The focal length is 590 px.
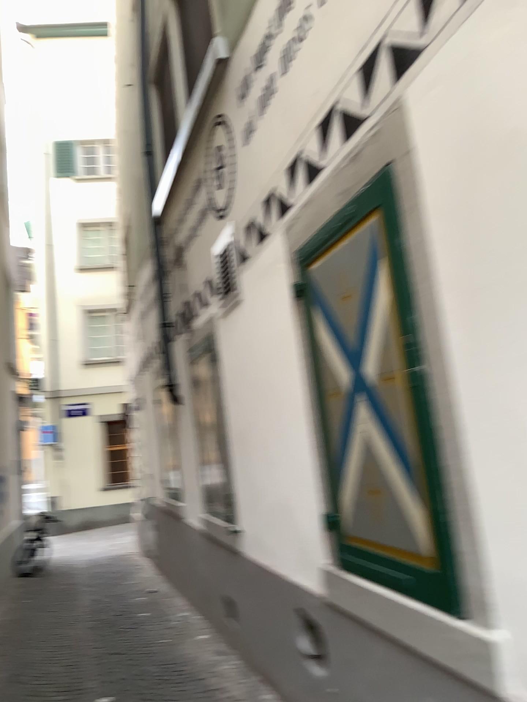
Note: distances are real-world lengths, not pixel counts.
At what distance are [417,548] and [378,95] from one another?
62.7 inches

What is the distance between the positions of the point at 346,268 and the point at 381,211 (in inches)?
14.5

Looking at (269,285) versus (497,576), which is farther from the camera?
(269,285)

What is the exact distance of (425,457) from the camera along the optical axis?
2004mm

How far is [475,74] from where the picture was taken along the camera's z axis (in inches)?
62.6

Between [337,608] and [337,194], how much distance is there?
1.87 m

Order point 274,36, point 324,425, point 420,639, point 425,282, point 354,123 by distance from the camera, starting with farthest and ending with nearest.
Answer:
point 274,36, point 324,425, point 354,123, point 420,639, point 425,282

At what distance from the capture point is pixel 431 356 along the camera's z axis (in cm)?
190

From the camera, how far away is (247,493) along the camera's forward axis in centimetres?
415

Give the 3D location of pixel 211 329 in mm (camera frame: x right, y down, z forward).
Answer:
(-437, -164, 4816)

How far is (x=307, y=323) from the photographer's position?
9.41ft

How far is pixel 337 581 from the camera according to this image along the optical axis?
268cm

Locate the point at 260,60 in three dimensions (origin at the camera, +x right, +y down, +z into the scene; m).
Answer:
(-0.02, -1.60, 3.24)

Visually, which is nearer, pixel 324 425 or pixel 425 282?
pixel 425 282

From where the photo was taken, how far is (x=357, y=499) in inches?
97.5

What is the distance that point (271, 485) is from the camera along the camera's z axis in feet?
11.9

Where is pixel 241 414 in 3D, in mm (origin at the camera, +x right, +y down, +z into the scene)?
(-163, 462, 4152)

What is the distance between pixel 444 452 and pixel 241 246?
92.0 inches

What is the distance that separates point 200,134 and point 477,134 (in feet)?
11.1

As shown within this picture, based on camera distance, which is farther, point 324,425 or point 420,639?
point 324,425

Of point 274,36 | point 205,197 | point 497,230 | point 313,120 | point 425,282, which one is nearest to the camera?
point 497,230

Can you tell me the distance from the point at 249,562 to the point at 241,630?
671 millimetres

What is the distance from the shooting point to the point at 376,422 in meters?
2.28
